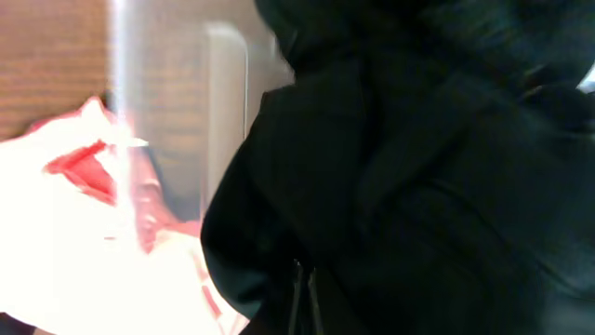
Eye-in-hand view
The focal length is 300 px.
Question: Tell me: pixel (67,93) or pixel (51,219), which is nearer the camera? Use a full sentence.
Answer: Weighing pixel (67,93) against pixel (51,219) for camera distance, the nearer is pixel (51,219).

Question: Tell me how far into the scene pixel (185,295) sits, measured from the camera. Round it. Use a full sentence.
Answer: Pixel (185,295) lies at roughly 18 cm from the camera.

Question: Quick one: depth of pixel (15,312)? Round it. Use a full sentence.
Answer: The camera is separated from pixel (15,312) by 21 cm.

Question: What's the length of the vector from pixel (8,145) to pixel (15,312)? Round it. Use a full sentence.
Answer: The distance from pixel (8,145) to pixel (15,312) is 12 cm.

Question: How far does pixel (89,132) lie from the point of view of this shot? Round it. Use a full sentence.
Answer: The distance between the lens and pixel (89,132) is 20 cm.

